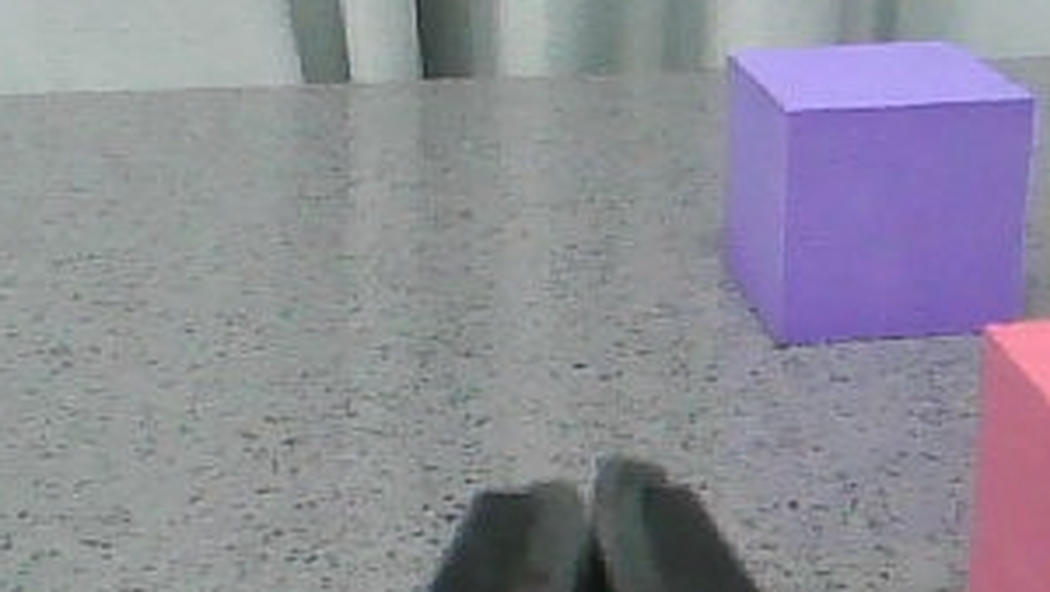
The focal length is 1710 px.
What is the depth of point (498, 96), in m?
0.634
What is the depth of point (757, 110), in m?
0.424
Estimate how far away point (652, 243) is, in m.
0.483
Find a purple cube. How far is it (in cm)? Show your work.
Location: (876, 159)
Endpoints: (726, 192), (1027, 192)
Size in pixels = 1027 - 726 = 301 px
True size ≈ 7.7 cm
Distance = focal length · true size / size in pixels = 1710 · 7.7 / 301 = 43.7 cm
